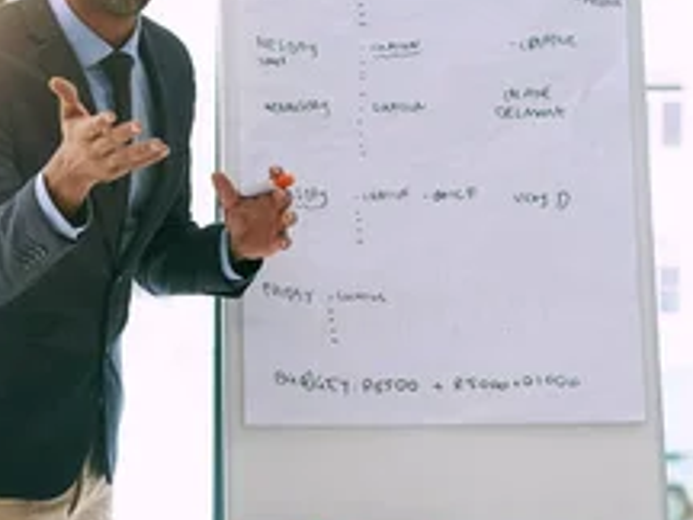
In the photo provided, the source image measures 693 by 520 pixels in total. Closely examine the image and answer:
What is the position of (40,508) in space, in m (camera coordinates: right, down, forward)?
(-0.47, 0.38, 3.19)

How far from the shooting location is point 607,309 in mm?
3588

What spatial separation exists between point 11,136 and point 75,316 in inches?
11.6

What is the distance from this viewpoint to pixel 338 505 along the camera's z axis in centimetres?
356

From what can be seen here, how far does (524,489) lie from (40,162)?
102cm

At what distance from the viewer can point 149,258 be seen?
10.8ft

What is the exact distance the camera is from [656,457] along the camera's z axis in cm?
357

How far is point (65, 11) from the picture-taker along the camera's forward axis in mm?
3283

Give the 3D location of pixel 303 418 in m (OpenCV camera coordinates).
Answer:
(-0.07, 0.27, 3.56)

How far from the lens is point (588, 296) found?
359 cm

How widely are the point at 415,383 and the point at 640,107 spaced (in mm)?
623

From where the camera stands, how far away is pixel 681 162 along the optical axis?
4549 millimetres

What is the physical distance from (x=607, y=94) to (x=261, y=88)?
60cm

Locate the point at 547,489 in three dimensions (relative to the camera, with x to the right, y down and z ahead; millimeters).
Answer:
(343, 394, 3585)

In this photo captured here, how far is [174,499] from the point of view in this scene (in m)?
4.76

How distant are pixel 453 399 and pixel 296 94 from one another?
594mm

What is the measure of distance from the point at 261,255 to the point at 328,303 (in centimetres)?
45

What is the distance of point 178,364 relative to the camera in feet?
15.6
